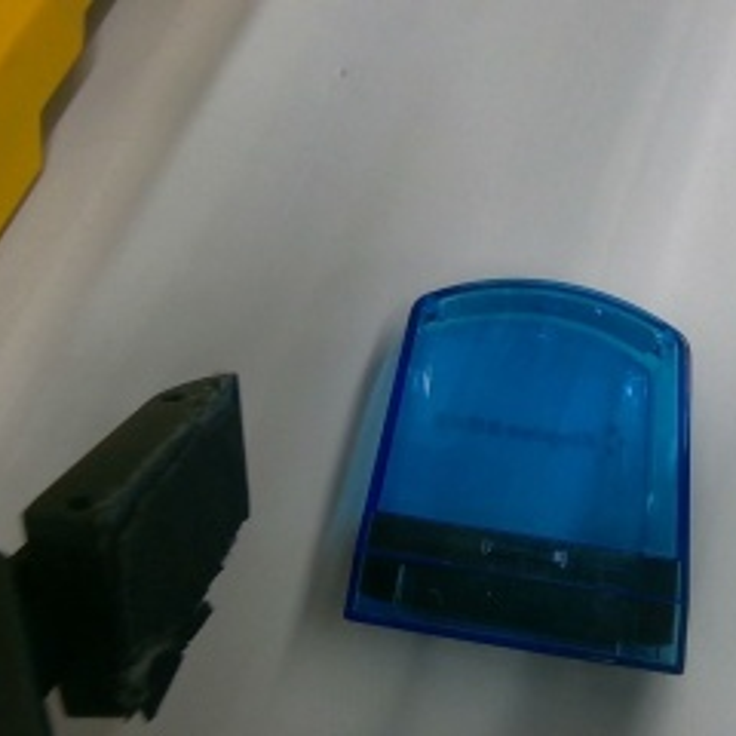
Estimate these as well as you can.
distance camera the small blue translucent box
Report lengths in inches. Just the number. 4.0
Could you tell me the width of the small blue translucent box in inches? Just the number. 2.0
